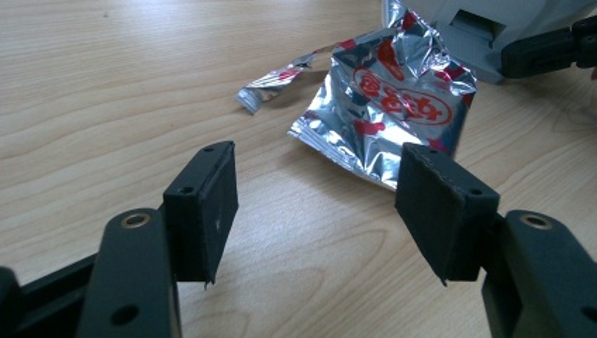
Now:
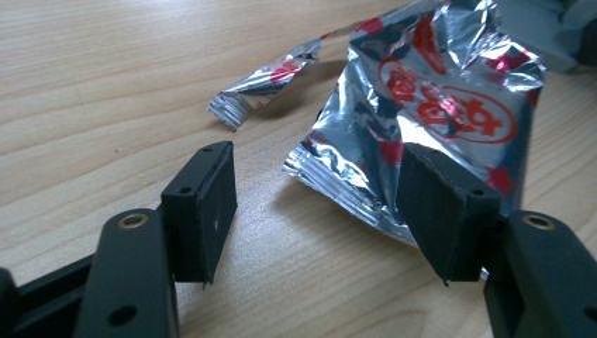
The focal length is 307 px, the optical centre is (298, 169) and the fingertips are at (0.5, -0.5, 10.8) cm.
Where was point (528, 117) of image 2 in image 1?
[464, 111]
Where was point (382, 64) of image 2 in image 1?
[356, 70]
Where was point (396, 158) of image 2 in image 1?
[366, 132]
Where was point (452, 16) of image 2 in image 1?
[408, 40]
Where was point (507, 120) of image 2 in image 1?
[446, 111]
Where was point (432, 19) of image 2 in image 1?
[392, 41]
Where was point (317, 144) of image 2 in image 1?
[311, 118]
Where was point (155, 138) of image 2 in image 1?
[198, 117]
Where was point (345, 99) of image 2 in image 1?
[330, 90]
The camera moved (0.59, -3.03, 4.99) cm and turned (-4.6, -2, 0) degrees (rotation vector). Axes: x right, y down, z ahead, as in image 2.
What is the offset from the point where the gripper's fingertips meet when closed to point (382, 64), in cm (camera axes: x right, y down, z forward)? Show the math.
Match in image 1: (356, 70)
Lens distortion: small
Without the rotation = (356, 70) rotated by (4.6, 2, 0) degrees = (369, 41)
Disparity in y = 41 - 64 = -23 px
Pixels from centre = 41 - 169 = -128 px
Depth = (focal length × move down - pixels from centre × move ahead) / disparity = (307 × (-3.03) - (-128) × 4.99) / (-23) = (-930.21 - (-638.72)) / (-23) = -291.49 / (-23) = 12.7 cm
Right of the camera = (x - centre x) × depth / focal length = (382 - 298) × 12.7 / 307 = 3.5 cm
Down from the camera = (y - centre y) × depth / focal length = (64 - 169) × 12.7 / 307 = -4.3 cm
Offset = (right, down, depth) - fingertips = (3.5, -4.3, 12.7) - (0.5, -0.5, 10.8) = (3.0, -3.8, 1.9) cm
Would the fingertips close on that exact spot? no
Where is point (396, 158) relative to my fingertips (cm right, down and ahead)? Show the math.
Match in image 1: (366, 132)
Lens distortion: small
Without the rotation = (366, 132) rotated by (4.6, 2, 0) degrees = (378, 106)
Disparity in y = 106 - 158 = -52 px
Pixels from centre = 106 - 169 = -63 px
Depth = (focal length × move down - pixels from centre × move ahead) / disparity = (307 × (-3.03) - (-63) × 4.99) / (-52) = (-930.21 - (-314.37)) / (-52) = -615.84 / (-52) = 11.8 cm
Right of the camera = (x - centre x) × depth / focal length = (396 - 298) × 11.8 / 307 = 3.8 cm
Down from the camera = (y - centre y) × depth / focal length = (158 - 169) × 11.8 / 307 = -0.4 cm
Offset = (right, down, depth) - fingertips = (3.8, -0.4, 11.8) - (0.5, -0.5, 10.8) = (3.3, 0.1, 1.0) cm
Would the fingertips close on that exact spot? maybe
